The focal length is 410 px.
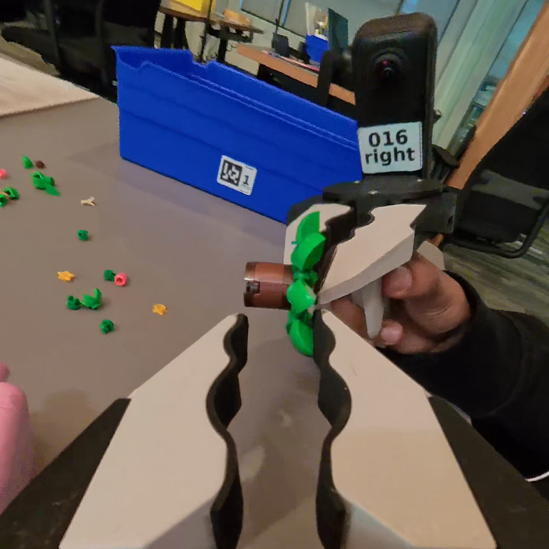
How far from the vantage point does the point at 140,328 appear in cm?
26.4

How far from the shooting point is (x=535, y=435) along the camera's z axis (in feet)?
0.962

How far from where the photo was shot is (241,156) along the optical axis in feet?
1.545

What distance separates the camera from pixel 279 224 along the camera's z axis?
1.625 feet

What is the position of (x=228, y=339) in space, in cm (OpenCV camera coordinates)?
(-1.3, 1.9, 11.6)

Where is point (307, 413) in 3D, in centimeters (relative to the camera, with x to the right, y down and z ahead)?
(2.1, 8.8, 24.2)

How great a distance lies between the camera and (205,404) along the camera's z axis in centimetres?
8.9

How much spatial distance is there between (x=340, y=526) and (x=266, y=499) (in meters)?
0.136

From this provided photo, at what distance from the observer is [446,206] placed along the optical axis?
22.2cm

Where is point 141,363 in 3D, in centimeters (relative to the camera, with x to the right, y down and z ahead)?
(-7.8, 5.4, 23.7)

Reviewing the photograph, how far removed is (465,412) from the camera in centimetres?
30.1

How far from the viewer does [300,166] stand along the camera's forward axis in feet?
1.520

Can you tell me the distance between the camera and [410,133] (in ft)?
0.869
